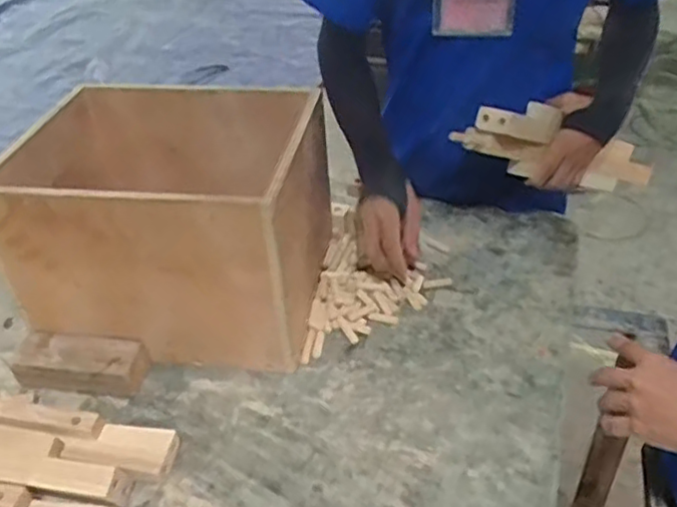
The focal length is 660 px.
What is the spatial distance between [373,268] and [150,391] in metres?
0.31

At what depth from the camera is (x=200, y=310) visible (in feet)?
2.34

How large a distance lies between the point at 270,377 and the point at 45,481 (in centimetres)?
25.1

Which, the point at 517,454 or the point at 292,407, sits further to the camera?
the point at 292,407

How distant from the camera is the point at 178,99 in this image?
0.83m

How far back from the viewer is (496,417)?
2.290 feet

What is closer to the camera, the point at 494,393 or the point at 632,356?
the point at 632,356

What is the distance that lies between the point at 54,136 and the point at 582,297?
1605 mm

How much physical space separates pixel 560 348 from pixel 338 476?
318 mm

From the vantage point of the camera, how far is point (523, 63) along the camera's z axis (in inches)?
32.08

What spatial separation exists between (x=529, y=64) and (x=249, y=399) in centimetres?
52.5

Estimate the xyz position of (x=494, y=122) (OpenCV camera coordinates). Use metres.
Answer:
(0.193, -0.161, 0.808)

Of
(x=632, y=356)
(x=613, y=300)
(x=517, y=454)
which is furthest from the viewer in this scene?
(x=613, y=300)

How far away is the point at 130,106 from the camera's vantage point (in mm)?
857

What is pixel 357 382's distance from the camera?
745mm

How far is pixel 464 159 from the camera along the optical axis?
35.77 inches

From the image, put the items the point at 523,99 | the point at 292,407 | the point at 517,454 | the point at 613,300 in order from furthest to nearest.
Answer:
the point at 613,300, the point at 523,99, the point at 292,407, the point at 517,454

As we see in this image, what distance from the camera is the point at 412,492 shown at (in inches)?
25.10

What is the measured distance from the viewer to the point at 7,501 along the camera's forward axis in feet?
2.00

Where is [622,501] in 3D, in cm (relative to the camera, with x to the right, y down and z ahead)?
(61.4, 53.7, 141.6)

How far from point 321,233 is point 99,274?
29.9 cm

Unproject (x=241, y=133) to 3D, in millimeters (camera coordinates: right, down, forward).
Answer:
(-124, -153, 844)
